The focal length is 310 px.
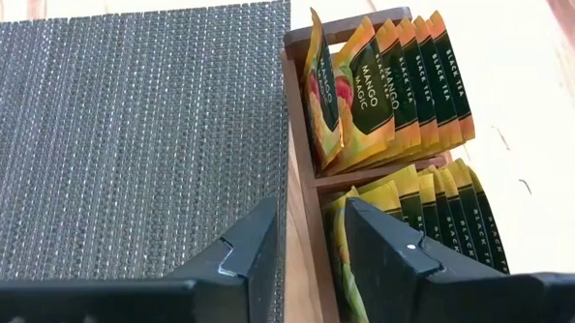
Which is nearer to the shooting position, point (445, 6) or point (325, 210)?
point (325, 210)

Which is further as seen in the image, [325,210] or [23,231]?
[23,231]

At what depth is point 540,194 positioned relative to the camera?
19.5cm

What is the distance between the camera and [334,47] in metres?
0.19

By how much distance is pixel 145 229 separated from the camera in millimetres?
224

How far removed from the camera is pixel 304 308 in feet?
0.65

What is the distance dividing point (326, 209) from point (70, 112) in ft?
0.74

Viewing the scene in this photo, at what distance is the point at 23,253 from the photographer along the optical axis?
0.763 feet

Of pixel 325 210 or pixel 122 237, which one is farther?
pixel 122 237

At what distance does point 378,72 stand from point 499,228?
129mm

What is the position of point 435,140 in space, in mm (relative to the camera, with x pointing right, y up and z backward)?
(66, 9, -140)

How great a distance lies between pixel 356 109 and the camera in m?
0.16

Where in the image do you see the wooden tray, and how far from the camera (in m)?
(308, 195), 0.166 m

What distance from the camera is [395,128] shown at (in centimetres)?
14.9

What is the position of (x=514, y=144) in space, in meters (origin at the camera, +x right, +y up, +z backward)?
(0.148, 0.011, -0.204)

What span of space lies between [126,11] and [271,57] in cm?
14.0

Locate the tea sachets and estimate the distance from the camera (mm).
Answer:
(391, 85), 152 mm

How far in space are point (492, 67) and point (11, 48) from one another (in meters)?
0.40

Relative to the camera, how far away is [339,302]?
0.15 metres
